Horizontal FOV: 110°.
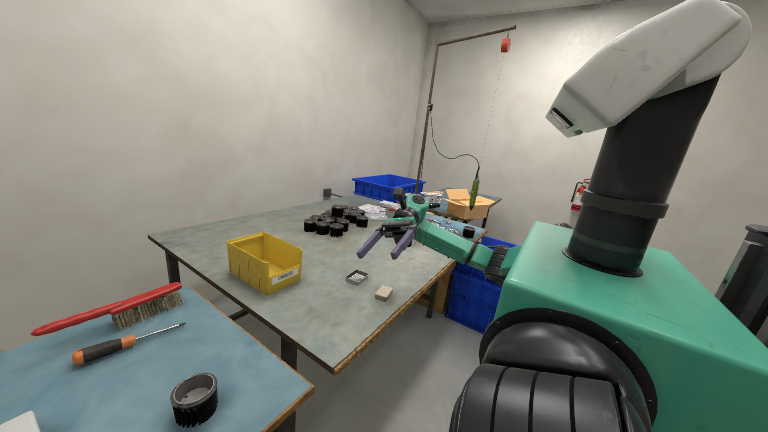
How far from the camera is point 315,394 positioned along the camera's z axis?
1.405m

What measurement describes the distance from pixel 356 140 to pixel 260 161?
3.691 ft

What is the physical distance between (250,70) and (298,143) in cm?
61.5

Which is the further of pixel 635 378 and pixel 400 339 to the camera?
pixel 400 339

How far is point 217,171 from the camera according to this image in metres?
1.808

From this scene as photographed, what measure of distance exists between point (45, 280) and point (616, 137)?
211.8 cm

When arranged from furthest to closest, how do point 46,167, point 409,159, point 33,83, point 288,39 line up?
point 409,159, point 288,39, point 46,167, point 33,83

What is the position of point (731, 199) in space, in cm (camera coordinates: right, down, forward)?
(300.1, -14.2, 236.5)

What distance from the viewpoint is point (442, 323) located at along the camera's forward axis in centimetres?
205.7

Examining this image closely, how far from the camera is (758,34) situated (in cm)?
213.2

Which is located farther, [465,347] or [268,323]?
[465,347]

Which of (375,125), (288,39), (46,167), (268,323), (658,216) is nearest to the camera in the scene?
(658,216)

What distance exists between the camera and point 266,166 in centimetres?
209.5

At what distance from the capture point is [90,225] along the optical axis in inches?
53.94

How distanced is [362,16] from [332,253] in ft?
7.797

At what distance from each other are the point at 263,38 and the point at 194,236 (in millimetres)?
1409

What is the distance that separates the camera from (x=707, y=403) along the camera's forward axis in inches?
6.75

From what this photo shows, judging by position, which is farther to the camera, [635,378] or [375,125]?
[375,125]

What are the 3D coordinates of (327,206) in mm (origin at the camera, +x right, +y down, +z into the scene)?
(-411, -69, 1991)

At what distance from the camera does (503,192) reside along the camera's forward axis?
11.050 ft

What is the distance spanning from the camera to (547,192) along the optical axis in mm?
3111

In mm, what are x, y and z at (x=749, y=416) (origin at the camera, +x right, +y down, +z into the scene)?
(217, 119, 162)

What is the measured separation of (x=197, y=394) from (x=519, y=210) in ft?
11.295
